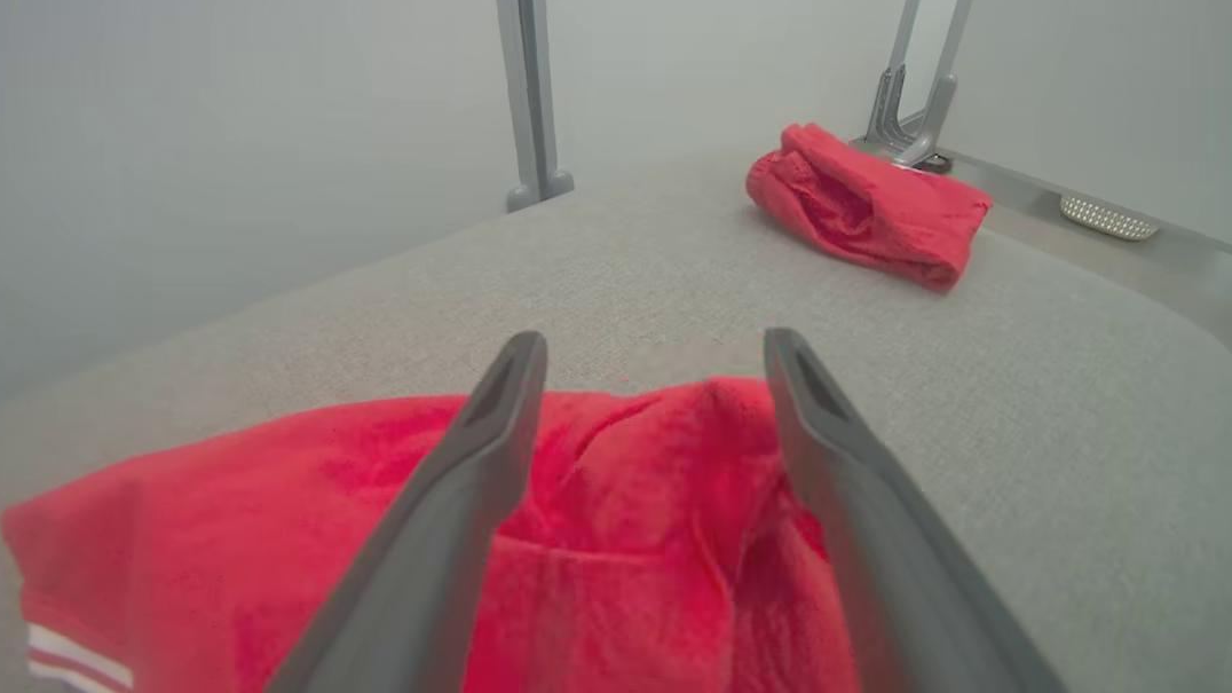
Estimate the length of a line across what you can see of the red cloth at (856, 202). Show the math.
Real span ≈ 15.2 cm
Edge pixels: (755, 164), (969, 246)
Span in pixels = √((969 − 755)² + (246 − 164)²) = 229 px
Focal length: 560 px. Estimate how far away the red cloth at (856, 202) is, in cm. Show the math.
Distance = focal length × real span / span in pixels = 560 × 15.2 / 229 = 37.2 cm
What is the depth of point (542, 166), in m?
0.78
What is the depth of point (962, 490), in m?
0.25
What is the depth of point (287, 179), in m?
0.57
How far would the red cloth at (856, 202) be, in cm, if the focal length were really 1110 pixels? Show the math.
Distance = focal length × real span / span in pixels = 1110 × 15.2 / 229 = 73.7 cm
